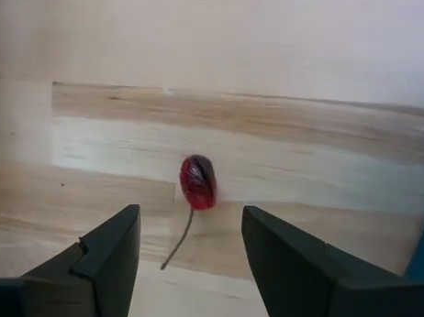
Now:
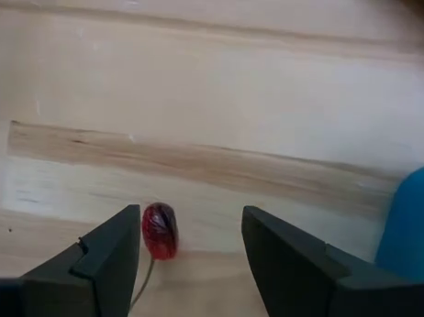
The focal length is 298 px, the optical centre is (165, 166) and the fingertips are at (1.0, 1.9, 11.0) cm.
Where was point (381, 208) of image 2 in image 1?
out of view
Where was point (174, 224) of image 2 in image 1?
[212, 176]
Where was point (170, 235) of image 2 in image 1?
[207, 187]
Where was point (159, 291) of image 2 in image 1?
[200, 240]
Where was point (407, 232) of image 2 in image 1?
out of view
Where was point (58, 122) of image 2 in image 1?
[96, 80]
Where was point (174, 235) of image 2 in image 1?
[212, 187]
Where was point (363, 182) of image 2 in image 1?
out of view
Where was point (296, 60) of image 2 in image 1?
out of view
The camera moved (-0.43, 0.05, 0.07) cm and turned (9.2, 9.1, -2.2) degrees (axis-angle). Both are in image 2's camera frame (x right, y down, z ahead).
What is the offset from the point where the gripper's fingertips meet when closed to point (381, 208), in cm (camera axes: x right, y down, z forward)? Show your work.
In image 1: out of view, so can't triangulate
Estimated depth ~ 13.1 cm
Right of the camera = (x - centre x) * depth / focal length = (381 - 165) * 13.1 / 298 = 9.5 cm
Down from the camera = (y - centre y) * depth / focal length = (208 - 166) * 13.1 / 298 = 1.8 cm
From the fingertips = (right, down, depth) - fingertips = (9.5, 1.8, 13.1) - (1.0, 1.9, 11.0) = (8.5, -0.1, 2.1) cm
Between the fingers? no
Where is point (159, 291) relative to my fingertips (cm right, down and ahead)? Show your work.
In image 1: (200, 240)
Lens distortion: small, but the point shifts too little to triangulate reliably
Estimated depth ~ 14.1 cm
Right of the camera = (x - centre x) * depth / focal length = (159 - 165) * 14.1 / 298 = -0.3 cm
Down from the camera = (y - centre y) * depth / focal length = (291 - 166) * 14.1 / 298 = 5.9 cm
From the fingertips = (right, down, depth) - fingertips = (-0.3, 5.9, 14.1) - (1.0, 1.9, 11.0) = (-1.3, 4.0, 3.1) cm
Between the fingers? no
